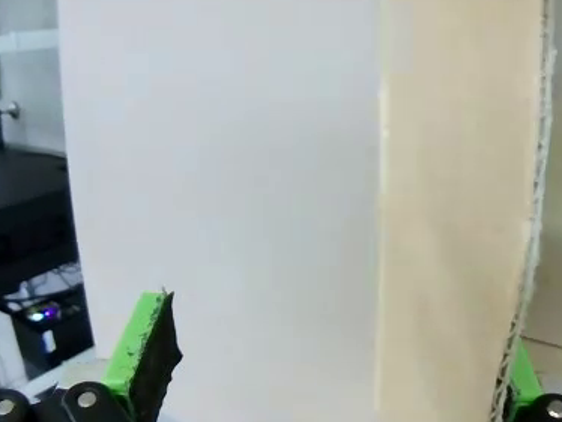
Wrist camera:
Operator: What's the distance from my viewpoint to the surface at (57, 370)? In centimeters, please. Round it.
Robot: Roughly 161 cm from the viewpoint.
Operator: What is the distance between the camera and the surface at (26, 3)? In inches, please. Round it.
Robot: 70 in.
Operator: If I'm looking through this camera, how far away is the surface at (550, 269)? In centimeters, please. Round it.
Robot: Roughly 27 cm.
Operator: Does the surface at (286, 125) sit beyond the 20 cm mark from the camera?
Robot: yes
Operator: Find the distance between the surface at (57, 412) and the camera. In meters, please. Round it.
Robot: 0.10 m or so.
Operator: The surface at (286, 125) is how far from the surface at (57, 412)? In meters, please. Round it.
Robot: Somewhere around 0.27 m.
